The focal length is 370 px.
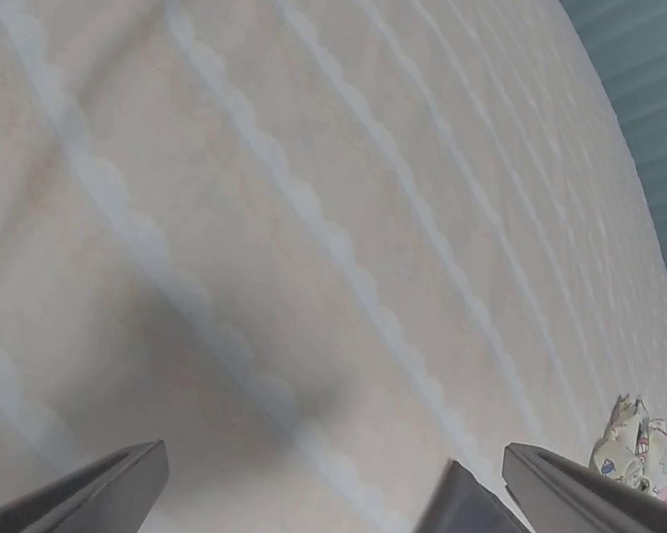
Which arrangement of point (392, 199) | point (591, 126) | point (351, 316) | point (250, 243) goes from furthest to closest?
1. point (591, 126)
2. point (392, 199)
3. point (351, 316)
4. point (250, 243)

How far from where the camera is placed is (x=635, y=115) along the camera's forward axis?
1095 millimetres

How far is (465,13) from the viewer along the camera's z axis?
1.151 feet

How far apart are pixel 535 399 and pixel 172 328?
309mm

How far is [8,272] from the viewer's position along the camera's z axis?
10.4 centimetres

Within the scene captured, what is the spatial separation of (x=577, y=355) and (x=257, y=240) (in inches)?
15.62

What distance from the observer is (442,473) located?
213mm

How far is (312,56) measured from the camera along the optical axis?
205 millimetres

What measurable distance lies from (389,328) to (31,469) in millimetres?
180

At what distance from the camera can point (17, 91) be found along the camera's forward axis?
11.1 centimetres

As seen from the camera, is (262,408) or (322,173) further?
(322,173)

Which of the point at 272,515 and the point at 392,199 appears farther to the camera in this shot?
the point at 392,199

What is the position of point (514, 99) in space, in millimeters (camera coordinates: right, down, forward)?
(209, -194, 376)

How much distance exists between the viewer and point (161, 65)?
0.15m

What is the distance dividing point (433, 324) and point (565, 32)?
927mm

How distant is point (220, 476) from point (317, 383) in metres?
0.06

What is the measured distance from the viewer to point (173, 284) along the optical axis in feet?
0.46

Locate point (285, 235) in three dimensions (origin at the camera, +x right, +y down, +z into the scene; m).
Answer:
(-0.023, -0.015, 0.175)

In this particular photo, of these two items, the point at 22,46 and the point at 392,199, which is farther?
the point at 392,199

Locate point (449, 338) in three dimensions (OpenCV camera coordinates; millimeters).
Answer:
(77, 48, 234)

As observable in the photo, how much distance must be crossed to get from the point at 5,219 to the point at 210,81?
11.1 centimetres

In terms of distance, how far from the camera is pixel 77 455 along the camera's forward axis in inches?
4.21

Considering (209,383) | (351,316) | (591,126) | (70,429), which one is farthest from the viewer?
(591,126)
